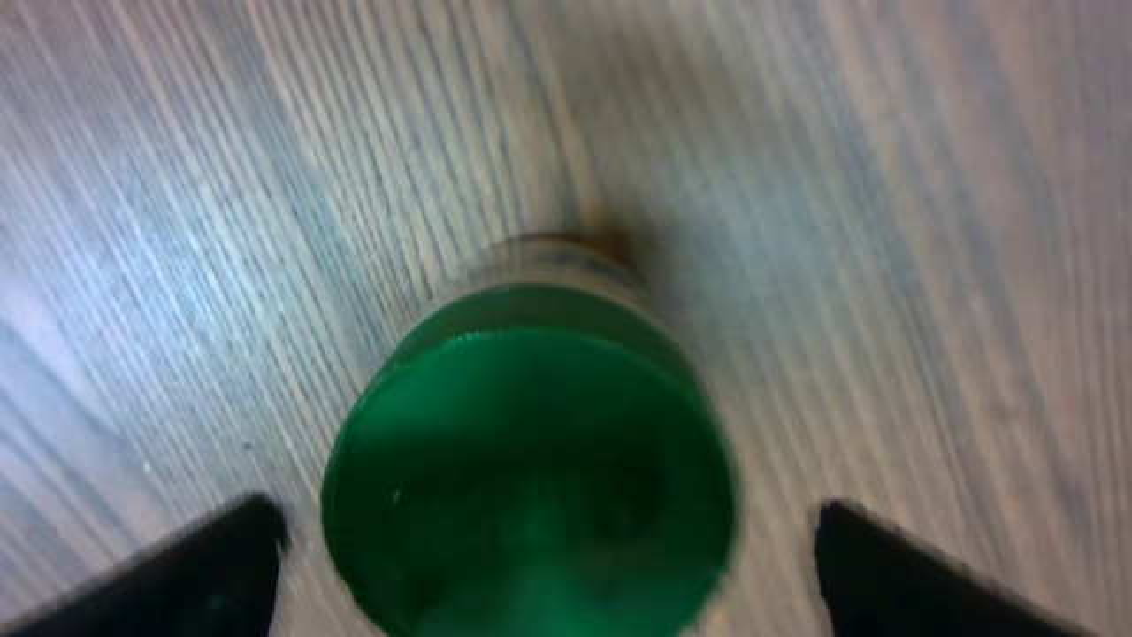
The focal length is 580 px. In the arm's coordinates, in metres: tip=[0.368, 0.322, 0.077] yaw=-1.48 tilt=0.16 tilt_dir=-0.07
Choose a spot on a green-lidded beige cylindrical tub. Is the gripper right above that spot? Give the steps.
Green-lidded beige cylindrical tub: pixel (527, 498)
Spot straight below the gripper: (559, 526)
Offset right in the image ≈ -0.005 m
Offset up in the image ≈ 0.008 m
Image right, in the arm's axes = (cos(yaw), sin(yaw)) = (cos(-1.48), sin(-1.48)) = (0.091, -0.996)
Image up, in the arm's axes = (-sin(yaw), cos(yaw)) = (0.996, 0.091)
Move = offset right × image right + offset up × image up = -0.005 × (0.091, -0.996) + 0.008 × (0.996, 0.091) = (0.008, 0.006) m
Goal = tip + move = (0.368, 0.322) + (0.008, 0.006) = (0.376, 0.328) m
Distance to move = √(0.008² + 0.006²) = 0.010 m
Lined up (within 0.02 m)? 0.010 < 0.02, so yes
